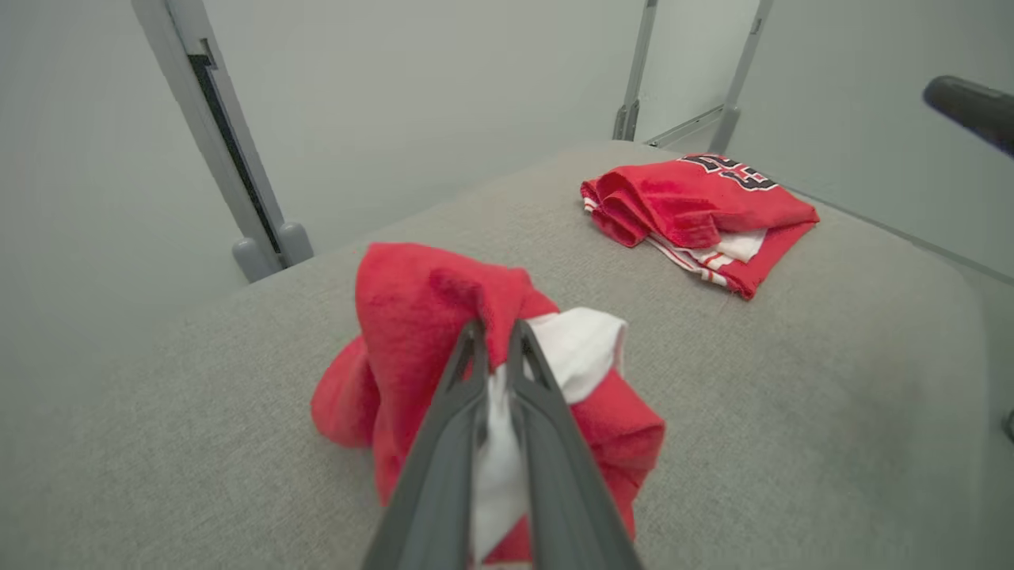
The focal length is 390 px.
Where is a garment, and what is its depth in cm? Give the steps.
Pixel: (695, 204)
Endpoints: (609, 171), (787, 250)
Size in the image = sqrt((787 - 609)^2 + (250 - 171)^2) = 195 px
Actual size: about 17.1 cm
Distance = focal length * actual size / size in the image = 390 * 17.1 / 195 = 34.2 cm
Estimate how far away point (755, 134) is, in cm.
97.6
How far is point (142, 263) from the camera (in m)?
0.51
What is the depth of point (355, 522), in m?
0.18
